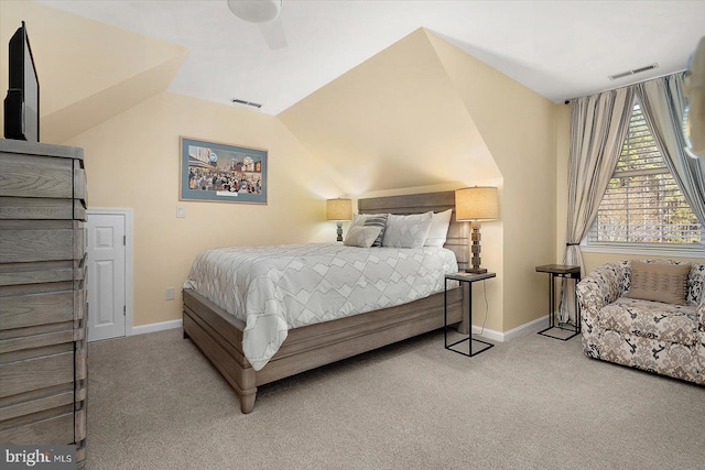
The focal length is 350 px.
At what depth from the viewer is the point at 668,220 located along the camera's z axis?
333cm

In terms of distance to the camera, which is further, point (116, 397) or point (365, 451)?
point (116, 397)

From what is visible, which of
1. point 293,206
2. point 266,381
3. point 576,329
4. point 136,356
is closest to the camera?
point 266,381

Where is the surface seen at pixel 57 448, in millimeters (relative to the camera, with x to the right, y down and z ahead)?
(-1222, 886, 1452)

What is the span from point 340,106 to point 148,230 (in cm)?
235

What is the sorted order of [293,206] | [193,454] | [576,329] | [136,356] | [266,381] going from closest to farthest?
[193,454] → [266,381] → [136,356] → [576,329] → [293,206]

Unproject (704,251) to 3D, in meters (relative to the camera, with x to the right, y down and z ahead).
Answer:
(3.14, 0.15, 3.12)

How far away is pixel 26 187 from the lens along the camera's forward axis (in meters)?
1.37

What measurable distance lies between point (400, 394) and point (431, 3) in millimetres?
2539

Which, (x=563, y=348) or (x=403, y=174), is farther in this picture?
(x=403, y=174)

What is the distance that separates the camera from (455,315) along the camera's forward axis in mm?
3459

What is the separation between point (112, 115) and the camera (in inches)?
128

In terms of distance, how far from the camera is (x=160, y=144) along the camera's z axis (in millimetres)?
3611

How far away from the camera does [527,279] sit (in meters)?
3.64

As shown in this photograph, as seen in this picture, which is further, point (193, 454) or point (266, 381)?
point (266, 381)

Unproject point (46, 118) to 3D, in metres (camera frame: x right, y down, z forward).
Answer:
(-2.08, -0.79, 2.38)

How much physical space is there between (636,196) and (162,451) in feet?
14.6

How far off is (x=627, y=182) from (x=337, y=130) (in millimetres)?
3095

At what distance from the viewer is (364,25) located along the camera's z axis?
2.51m

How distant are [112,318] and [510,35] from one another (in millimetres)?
4227

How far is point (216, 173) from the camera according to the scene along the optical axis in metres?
3.95

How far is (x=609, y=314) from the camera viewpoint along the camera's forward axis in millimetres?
2727

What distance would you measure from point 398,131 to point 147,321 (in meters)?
3.22
